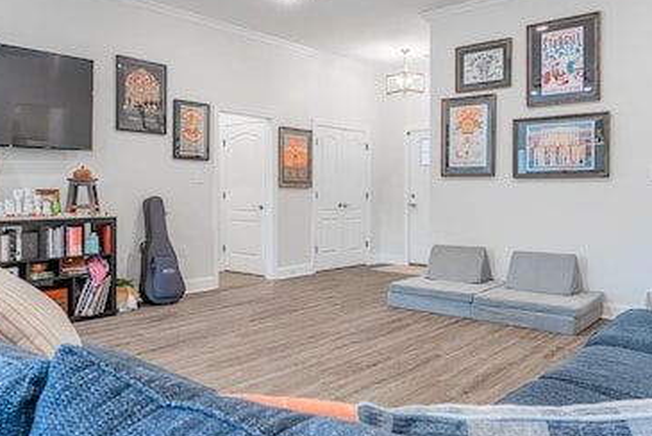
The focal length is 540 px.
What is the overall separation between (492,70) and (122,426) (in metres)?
5.30

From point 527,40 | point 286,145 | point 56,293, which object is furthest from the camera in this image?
point 286,145

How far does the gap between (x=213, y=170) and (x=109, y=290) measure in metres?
1.86

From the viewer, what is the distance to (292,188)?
683cm

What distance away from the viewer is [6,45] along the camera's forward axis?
4.10 metres

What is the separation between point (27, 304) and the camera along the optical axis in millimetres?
1324

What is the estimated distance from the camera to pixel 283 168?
21.8 ft

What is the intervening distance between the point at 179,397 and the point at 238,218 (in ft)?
21.8

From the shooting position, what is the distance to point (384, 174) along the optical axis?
8206 mm

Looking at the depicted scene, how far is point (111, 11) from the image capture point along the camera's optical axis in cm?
491

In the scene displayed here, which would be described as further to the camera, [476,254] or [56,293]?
[476,254]

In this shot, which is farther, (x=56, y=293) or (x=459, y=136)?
(x=459, y=136)

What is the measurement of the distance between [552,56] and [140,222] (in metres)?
4.11

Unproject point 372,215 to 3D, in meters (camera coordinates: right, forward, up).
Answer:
(0.68, 8.24, 0.04)

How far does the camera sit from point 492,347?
3.82 m

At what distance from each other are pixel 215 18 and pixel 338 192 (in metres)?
2.91

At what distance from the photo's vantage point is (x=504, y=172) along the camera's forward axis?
526cm

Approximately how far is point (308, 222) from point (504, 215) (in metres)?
2.68

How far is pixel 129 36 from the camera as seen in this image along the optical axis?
199 inches

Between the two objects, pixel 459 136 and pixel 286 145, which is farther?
pixel 286 145

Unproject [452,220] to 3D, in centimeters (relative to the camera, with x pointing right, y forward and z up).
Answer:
(127, 561, -2)

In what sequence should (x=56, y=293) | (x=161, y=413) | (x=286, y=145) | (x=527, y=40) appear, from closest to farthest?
1. (x=161, y=413)
2. (x=56, y=293)
3. (x=527, y=40)
4. (x=286, y=145)

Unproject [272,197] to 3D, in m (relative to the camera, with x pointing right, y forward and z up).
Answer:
(-0.67, 6.59, 0.25)
